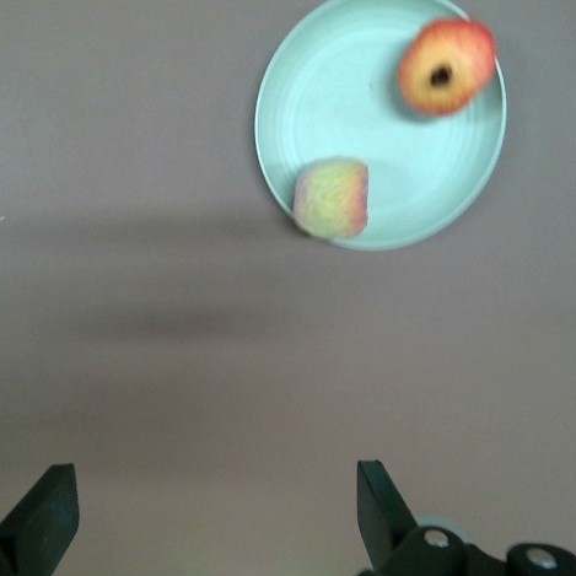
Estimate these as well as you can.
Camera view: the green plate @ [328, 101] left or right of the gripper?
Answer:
right
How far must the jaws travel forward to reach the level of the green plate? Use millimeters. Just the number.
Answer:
310
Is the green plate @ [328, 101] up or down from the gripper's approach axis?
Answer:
up
